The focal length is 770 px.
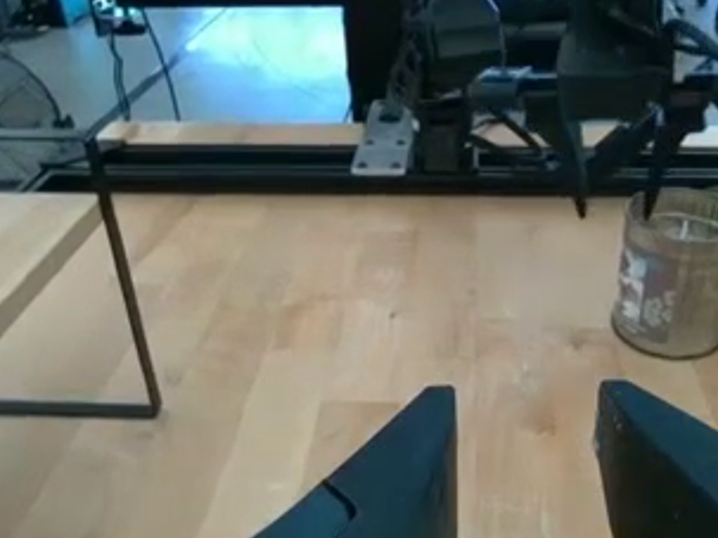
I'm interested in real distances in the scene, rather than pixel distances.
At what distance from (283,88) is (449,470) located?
311.8cm

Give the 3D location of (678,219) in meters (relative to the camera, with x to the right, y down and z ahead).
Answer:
(0.209, -0.032, 0.480)

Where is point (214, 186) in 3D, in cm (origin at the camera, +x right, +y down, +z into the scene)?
(-13.2, -7.7, 73.7)

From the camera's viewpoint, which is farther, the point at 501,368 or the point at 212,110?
the point at 212,110

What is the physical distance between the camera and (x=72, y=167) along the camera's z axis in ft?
2.570

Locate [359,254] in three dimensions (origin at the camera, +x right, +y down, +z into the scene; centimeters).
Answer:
(0.2, -1.1, 62.5)

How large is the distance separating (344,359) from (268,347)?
2.16 inches

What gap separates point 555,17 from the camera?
3.132ft

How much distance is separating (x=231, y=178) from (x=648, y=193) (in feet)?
1.310

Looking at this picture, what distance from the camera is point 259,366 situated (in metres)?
0.511

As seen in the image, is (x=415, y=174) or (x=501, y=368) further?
(x=415, y=174)

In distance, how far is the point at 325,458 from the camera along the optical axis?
43.4 cm

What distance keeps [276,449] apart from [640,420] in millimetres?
377

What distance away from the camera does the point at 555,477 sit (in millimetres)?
406

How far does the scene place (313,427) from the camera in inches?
17.95

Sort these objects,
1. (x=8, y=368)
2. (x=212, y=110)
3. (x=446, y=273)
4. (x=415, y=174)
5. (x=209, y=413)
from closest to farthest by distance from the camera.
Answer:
(x=209, y=413) < (x=8, y=368) < (x=446, y=273) < (x=415, y=174) < (x=212, y=110)

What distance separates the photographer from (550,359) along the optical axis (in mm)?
492

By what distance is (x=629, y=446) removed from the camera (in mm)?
86

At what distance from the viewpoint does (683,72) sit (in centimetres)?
44.6

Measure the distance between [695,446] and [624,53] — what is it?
0.367m

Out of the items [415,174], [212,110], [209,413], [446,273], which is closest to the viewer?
[209,413]

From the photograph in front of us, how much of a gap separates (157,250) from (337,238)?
0.483ft

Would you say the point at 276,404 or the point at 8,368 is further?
the point at 8,368
